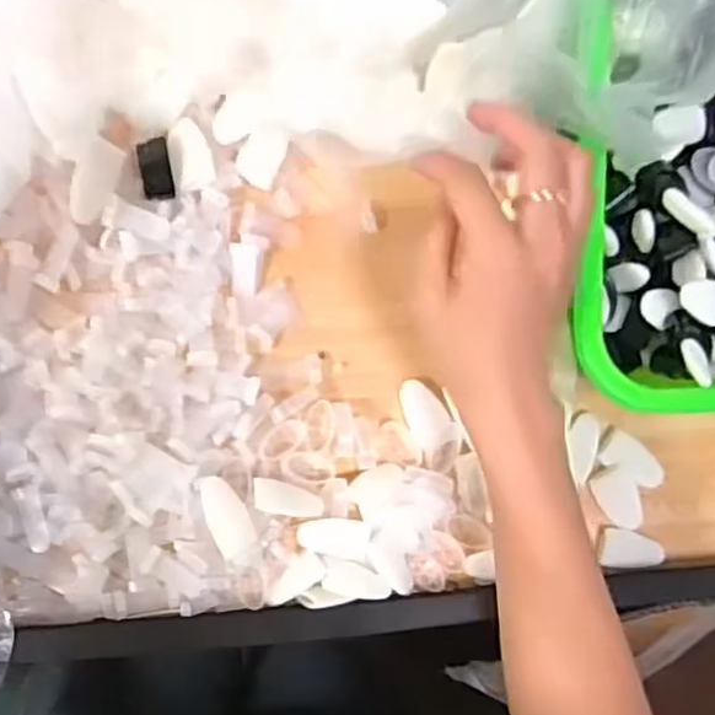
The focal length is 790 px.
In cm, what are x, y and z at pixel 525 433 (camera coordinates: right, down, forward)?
(8.1, 4.4, 41.9)

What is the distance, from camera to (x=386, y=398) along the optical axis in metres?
0.508

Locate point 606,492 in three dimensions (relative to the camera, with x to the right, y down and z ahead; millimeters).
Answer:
(156, 93, 534)

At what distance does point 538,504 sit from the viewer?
16.46 inches

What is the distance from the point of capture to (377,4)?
493 mm

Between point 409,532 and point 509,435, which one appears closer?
point 509,435

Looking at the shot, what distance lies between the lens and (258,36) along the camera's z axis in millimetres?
503

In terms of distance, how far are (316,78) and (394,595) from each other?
30.6 cm

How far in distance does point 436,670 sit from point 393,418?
0.323m

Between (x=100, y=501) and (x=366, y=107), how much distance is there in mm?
275

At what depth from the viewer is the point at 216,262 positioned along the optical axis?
48.9 centimetres

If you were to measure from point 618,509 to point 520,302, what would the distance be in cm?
19.8

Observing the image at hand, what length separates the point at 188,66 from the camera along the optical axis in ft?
1.633

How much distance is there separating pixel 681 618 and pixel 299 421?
0.350 meters

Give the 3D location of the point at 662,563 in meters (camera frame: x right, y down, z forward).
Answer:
(0.194, 0.140, 0.534)

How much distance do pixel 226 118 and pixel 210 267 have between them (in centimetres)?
8.8

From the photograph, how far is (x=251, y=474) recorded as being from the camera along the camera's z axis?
467mm

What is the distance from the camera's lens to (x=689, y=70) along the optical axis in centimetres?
46.1

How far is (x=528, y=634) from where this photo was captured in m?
0.427
